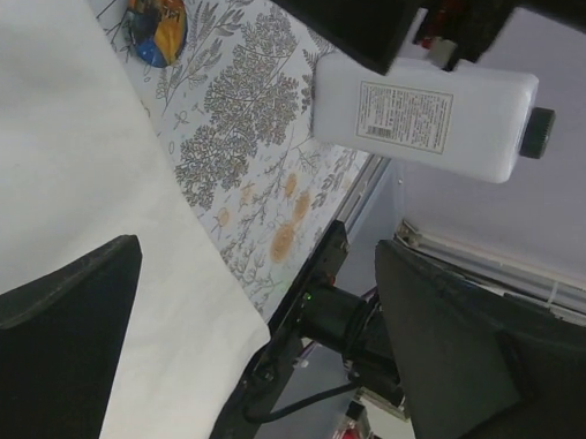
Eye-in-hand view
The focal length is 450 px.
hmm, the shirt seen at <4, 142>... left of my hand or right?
left
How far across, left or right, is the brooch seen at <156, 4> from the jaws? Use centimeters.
left: 5.0cm
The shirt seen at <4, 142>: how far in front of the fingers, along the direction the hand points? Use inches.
2.0in
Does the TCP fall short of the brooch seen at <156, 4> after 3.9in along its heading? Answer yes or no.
yes
